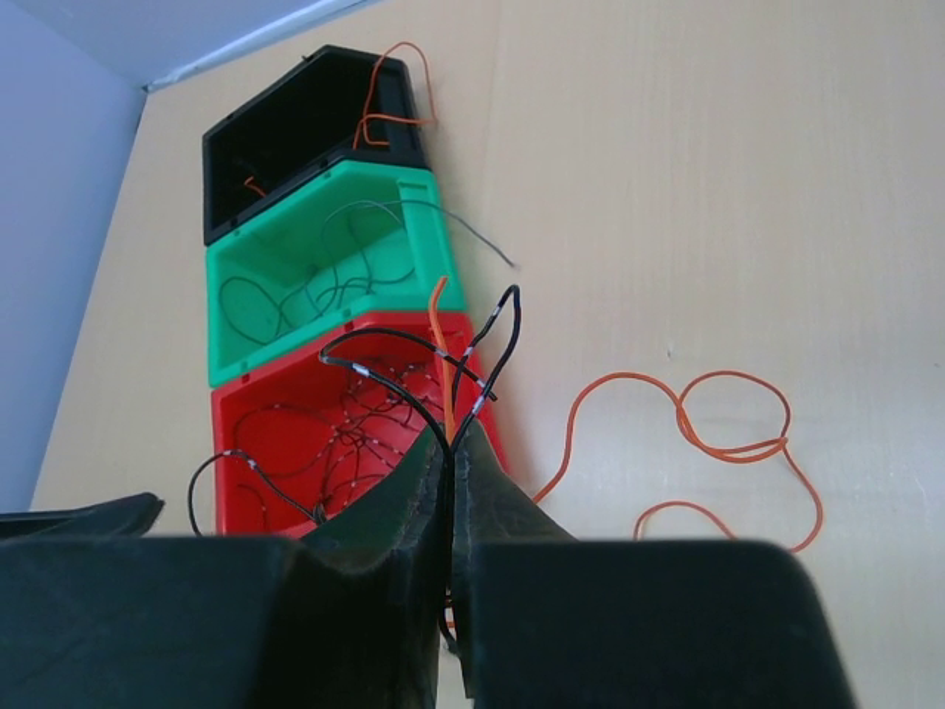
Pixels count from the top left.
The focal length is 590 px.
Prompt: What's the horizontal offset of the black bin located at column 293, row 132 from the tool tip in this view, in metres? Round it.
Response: Left 0.15 metres.

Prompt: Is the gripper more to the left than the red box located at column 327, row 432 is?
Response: No.

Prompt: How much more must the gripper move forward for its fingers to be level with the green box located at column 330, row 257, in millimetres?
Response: About 286 millimetres.

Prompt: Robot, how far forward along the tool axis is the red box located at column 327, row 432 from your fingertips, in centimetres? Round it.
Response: About 16 centimetres.

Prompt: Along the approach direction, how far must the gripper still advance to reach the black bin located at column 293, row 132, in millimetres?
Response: About 391 millimetres.

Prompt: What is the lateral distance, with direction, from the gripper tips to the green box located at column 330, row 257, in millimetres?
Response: Left 111 millimetres.

